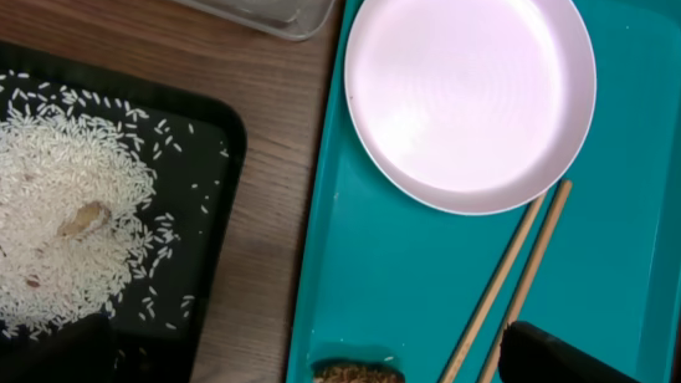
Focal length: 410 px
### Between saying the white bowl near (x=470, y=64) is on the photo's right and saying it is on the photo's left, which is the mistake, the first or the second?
the second

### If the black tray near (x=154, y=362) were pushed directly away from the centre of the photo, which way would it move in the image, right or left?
left

